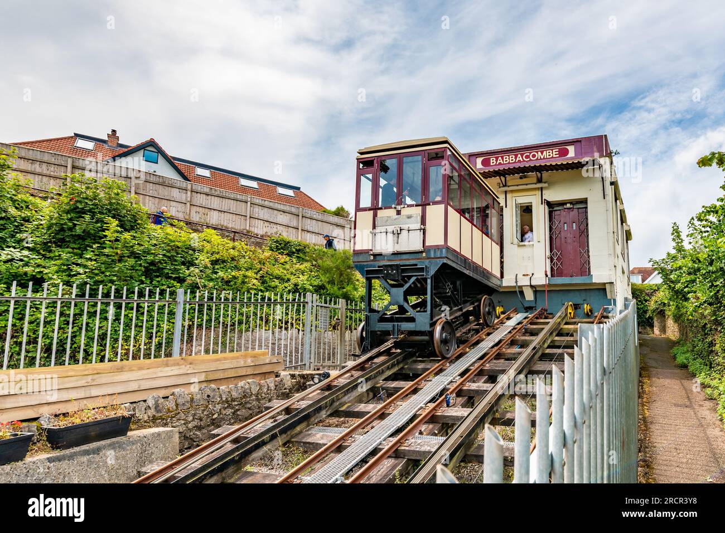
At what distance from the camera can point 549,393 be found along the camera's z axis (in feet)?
18.4

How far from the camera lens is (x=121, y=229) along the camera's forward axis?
31.1 ft

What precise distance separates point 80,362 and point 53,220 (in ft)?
15.9

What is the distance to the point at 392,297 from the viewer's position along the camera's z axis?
803cm

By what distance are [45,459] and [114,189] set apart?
7301 millimetres

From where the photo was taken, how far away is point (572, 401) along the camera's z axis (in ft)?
7.39

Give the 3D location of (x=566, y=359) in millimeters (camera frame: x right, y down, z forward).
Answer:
(1044, 474, 2455)

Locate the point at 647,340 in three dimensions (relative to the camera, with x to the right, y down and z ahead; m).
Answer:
(14.05, 3.65, 23.73)

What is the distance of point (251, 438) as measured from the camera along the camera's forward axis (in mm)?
4691

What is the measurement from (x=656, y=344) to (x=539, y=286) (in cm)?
1293

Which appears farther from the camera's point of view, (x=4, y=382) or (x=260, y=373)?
(x=260, y=373)

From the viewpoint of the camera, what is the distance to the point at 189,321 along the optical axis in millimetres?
9016

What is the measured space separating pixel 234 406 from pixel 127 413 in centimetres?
200

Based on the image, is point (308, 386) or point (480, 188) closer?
point (308, 386)

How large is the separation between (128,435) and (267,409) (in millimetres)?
2079

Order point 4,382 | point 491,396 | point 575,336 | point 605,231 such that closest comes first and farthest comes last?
point 4,382 < point 491,396 < point 575,336 < point 605,231

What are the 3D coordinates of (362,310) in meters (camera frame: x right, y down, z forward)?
(-0.01, 1.04, 11.23)

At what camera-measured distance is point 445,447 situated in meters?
4.44

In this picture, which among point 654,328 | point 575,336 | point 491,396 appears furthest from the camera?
point 654,328

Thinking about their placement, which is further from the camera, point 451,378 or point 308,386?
point 308,386

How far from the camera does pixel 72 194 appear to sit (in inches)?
370

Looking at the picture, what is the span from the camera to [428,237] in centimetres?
796

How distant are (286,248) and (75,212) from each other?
708 centimetres
